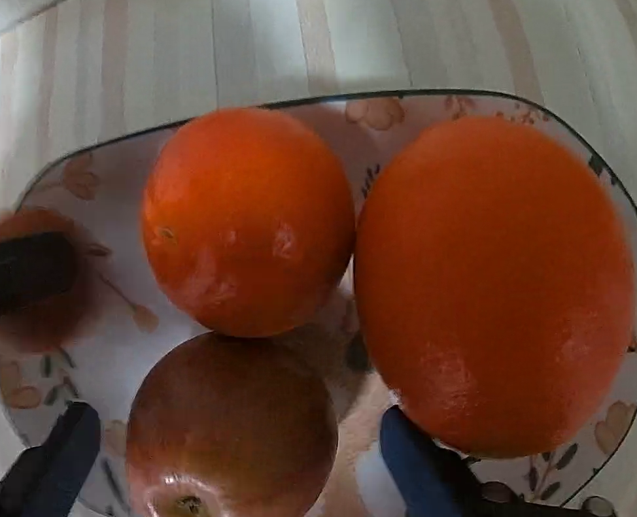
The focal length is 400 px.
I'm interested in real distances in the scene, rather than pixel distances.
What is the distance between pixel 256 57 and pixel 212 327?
111 mm

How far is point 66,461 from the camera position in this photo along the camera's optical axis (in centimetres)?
7.4

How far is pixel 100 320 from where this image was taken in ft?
0.495

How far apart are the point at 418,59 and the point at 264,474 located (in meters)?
0.151

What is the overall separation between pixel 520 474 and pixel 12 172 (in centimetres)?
27.4

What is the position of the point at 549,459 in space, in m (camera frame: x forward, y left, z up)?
(0.122, -0.092, -0.071)

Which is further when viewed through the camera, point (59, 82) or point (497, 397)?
point (59, 82)

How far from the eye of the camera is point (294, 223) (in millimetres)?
91

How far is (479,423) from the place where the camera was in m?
0.075

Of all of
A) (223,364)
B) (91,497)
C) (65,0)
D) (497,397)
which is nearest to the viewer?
(497,397)

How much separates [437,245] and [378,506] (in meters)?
0.108

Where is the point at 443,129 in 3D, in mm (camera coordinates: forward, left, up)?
(86, -29, 29)

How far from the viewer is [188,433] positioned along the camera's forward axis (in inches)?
3.36

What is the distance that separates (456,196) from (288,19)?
0.393 ft

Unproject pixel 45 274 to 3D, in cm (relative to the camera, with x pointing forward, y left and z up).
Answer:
(8.7, 7.0, -0.3)

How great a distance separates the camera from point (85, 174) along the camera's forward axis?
0.443ft

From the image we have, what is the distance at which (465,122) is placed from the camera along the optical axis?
0.273 ft

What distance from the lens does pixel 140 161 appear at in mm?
133

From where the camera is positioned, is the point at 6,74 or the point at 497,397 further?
the point at 6,74

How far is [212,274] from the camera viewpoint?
0.095 meters

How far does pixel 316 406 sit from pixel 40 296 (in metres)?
0.079

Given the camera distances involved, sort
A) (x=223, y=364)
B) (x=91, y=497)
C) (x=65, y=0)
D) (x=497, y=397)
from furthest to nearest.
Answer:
(x=65, y=0), (x=91, y=497), (x=223, y=364), (x=497, y=397)

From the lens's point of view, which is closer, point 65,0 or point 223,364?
point 223,364
